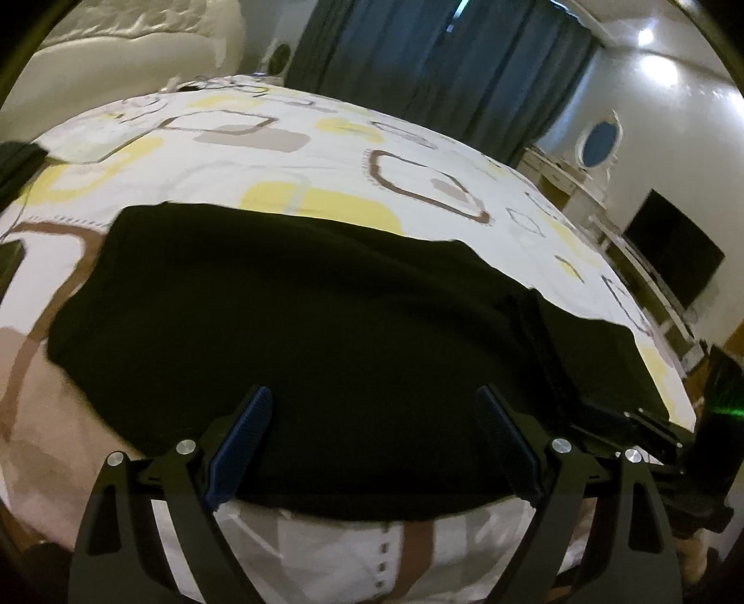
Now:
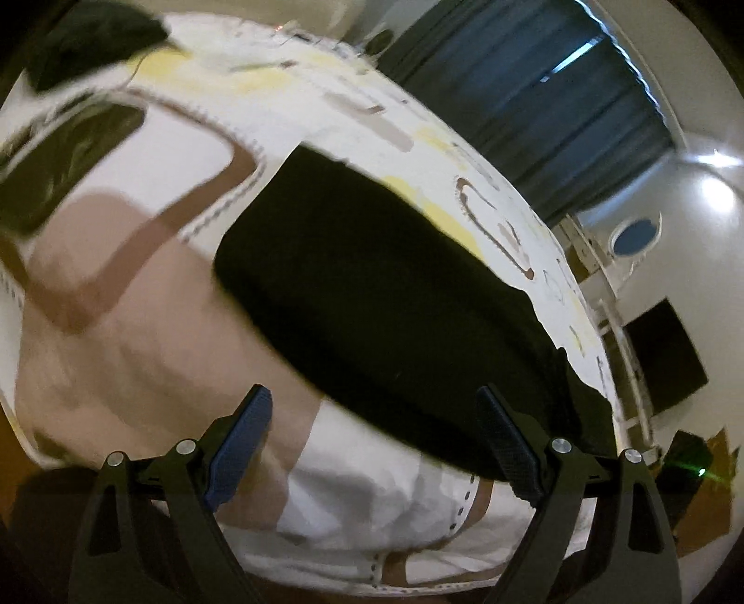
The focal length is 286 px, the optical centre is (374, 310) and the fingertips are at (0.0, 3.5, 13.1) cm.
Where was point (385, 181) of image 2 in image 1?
[240, 196]
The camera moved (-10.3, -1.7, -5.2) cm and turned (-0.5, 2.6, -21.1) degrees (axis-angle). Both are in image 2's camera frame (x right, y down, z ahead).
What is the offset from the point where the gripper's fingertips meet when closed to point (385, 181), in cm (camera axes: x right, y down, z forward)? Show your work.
Match in image 1: (240, 196)
Lens distortion: too large to triangulate
Depth ≈ 31.9 cm
Right of the camera ≈ 1.3 cm
Down from the camera ≈ -15.5 cm
From the fingertips = (right, down, depth) - fingertips = (1.3, -15.5, 31.9) - (0.0, 3.5, 13.1) = (1.3, -19.0, 18.8) cm
Would closing now pinch that exact spot? no
